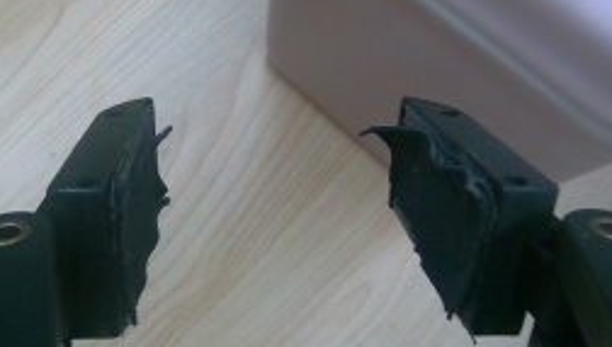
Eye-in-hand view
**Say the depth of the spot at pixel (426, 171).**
It's 0.103 metres away.

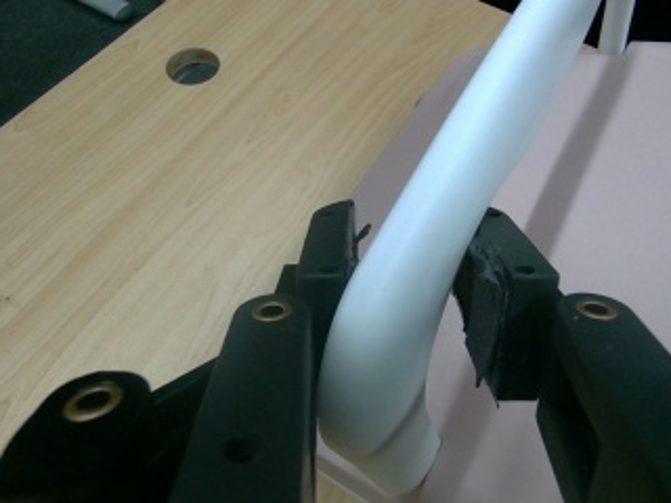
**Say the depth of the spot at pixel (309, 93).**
It's 0.428 metres away.

